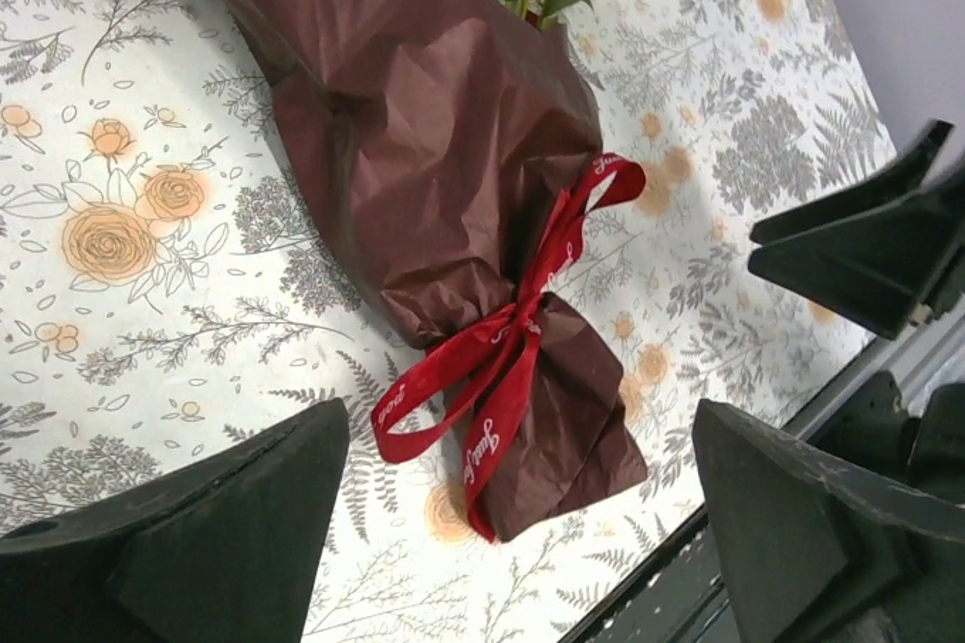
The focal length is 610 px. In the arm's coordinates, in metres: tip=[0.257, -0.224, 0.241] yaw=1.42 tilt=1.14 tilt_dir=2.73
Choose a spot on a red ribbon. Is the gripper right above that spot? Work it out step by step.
Red ribbon: pixel (491, 352)
Where the gripper would land: (330, 440)
Gap right in the image ≈ 0.077 m
Gap up in the image ≈ 0.050 m
Image right, in the arm's axes = (cos(yaw), sin(yaw)) = (cos(1.42), sin(1.42)) = (0.150, 0.989)
Image up, in the arm's axes = (-sin(yaw), cos(yaw)) = (-0.989, 0.150)
Move = gap right × image right + gap up × image up = 0.077 × (0.150, 0.989) + 0.050 × (-0.989, 0.150) = (-0.038, 0.084) m
Goal = tip + move = (0.257, -0.224) + (-0.038, 0.084) = (0.219, -0.140) m
Distance to move = √((-0.038)² + 0.084²) = 0.092 m
Lined up (within 0.02 m)? 0.092 ≥ 0.02, so no
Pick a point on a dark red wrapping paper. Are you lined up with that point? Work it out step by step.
Dark red wrapping paper: pixel (437, 115)
Where the gripper would land: (330, 440)
Gap right in the image ≈ 0.025 m
Gap up in the image ≈ 0.164 m
Image right, in the arm's axes = (cos(yaw), sin(yaw)) = (cos(1.42), sin(1.42)) = (0.150, 0.989)
Image up, in the arm's axes = (-sin(yaw), cos(yaw)) = (-0.989, 0.150)
Move = gap right × image right + gap up × image up = 0.025 × (0.150, 0.989) + 0.164 × (-0.989, 0.150) = (-0.158, 0.049) m
Goal = tip + move = (0.257, -0.224) + (-0.158, 0.049) = (0.099, -0.175) m
Distance to move = √((-0.158)² + 0.049²) = 0.165 m
Lined up (within 0.02 m)? 0.165 ≥ 0.02, so no
